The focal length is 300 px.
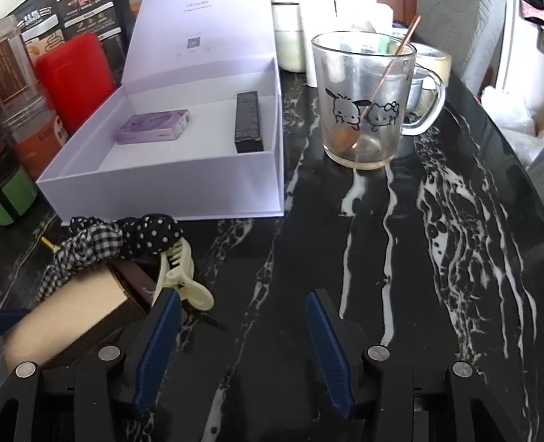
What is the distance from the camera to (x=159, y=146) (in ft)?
1.045

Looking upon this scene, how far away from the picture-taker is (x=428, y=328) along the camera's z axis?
6.11 inches

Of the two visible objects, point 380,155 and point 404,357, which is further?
point 380,155

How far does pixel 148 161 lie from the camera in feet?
0.984

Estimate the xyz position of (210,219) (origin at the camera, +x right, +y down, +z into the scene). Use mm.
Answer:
(-49, -1, 235)

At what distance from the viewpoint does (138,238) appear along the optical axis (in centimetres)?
18.1

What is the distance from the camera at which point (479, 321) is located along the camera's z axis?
151mm

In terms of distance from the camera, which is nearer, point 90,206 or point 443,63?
point 90,206

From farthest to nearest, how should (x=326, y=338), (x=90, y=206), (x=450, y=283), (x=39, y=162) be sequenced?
(x=39, y=162), (x=90, y=206), (x=450, y=283), (x=326, y=338)

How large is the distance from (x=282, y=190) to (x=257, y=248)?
0.168 ft

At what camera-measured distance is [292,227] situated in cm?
22.1

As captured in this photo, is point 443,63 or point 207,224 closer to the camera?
point 207,224

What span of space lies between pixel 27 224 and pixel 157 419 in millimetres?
274

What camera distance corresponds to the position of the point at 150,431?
5.00 inches

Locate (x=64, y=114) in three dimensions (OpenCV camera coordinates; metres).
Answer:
(-0.273, -0.143, 0.308)

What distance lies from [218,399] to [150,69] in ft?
1.304

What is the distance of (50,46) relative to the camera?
1.031ft

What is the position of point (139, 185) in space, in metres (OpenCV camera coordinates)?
(-0.101, -0.027, 0.211)

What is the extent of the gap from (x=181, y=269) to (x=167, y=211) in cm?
8.0

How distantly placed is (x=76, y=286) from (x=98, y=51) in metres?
0.326

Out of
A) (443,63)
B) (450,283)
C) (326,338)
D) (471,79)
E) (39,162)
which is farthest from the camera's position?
(471,79)

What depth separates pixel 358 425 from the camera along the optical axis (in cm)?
12.4

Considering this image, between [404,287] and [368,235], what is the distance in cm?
4.9
